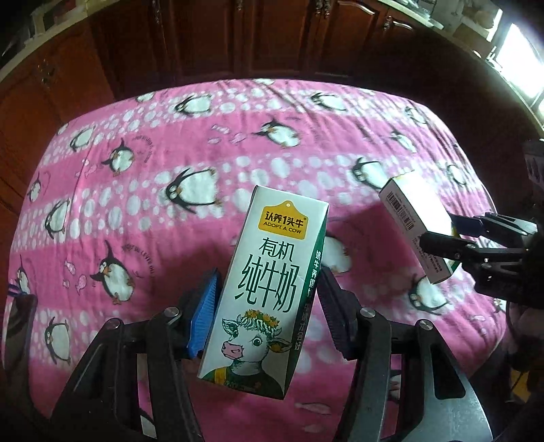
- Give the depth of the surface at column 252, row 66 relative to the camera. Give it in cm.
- Its depth is about 95.0 cm.
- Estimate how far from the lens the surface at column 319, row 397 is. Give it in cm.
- Somewhere near 11.7 cm.
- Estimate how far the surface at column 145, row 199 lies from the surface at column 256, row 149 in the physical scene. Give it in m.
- ~0.125 m
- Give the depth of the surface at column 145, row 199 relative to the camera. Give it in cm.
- Around 18.0 cm.
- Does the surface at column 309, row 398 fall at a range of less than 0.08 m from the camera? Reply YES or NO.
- NO
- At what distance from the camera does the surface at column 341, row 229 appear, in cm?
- Looks like 18.4 cm.
